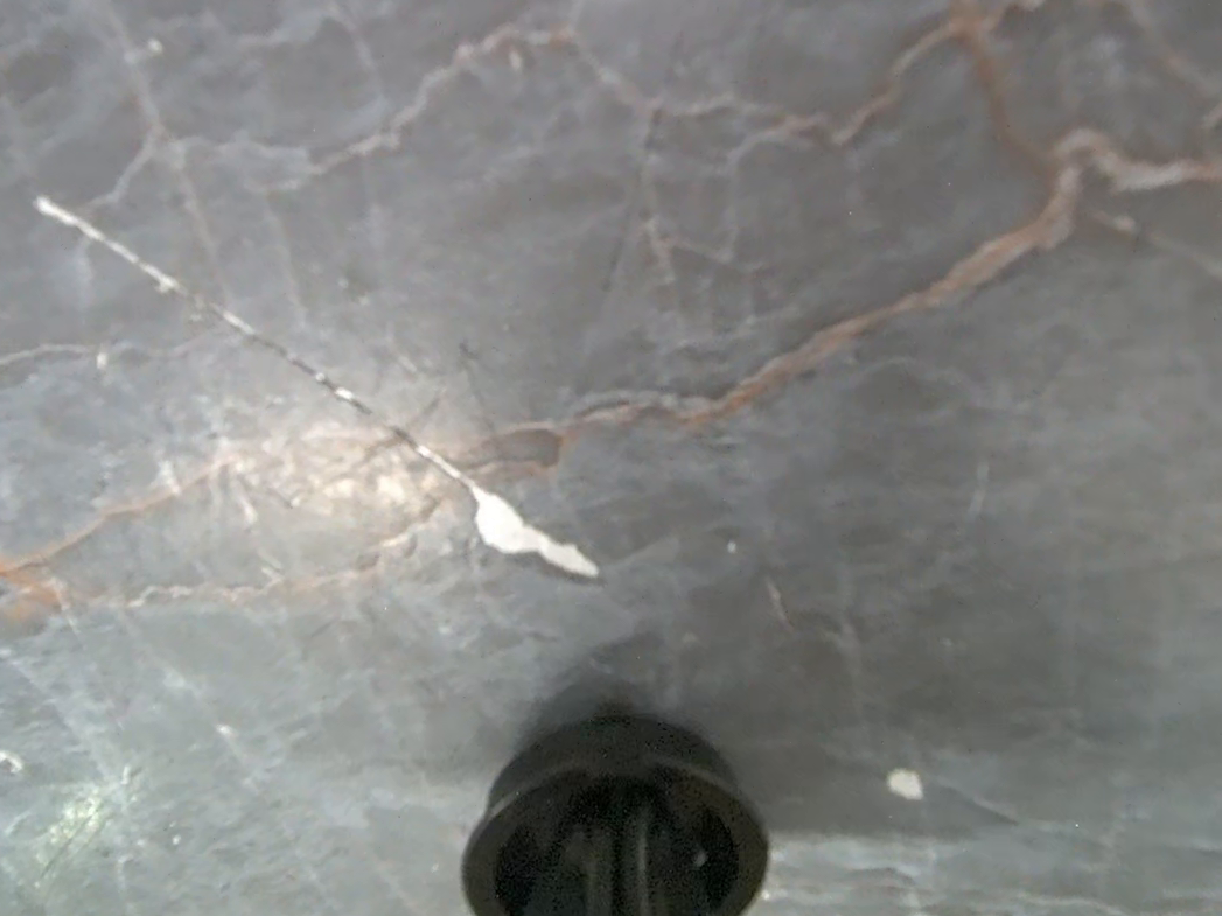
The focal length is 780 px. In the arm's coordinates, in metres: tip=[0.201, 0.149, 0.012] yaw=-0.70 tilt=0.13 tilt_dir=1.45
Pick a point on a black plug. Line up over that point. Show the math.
Black plug: pixel (614, 778)
Where the gripper would land: (656, 805)
Error right in the picture ≈ -0.005 m
Error up in the picture ≈ 0.011 m
Picture right, in the arm's axes = (cos(yaw), sin(yaw)) = (cos(-0.70), sin(-0.70)) = (0.765, -0.644)
Picture up, in the arm's axes = (-sin(yaw), cos(yaw)) = (0.644, 0.765)
Move = error right × picture right + error up × picture up = -0.005 × (0.765, -0.644) + 0.011 × (0.644, 0.765) = (0.003, 0.012) m
Goal = tip + move = (0.201, 0.149) + (0.003, 0.012) = (0.204, 0.161) m
Distance to move = √(0.003² + 0.012²) = 0.012 m
Lined up to begin with (within 0.02 m)? 0.012 < 0.02, so yes
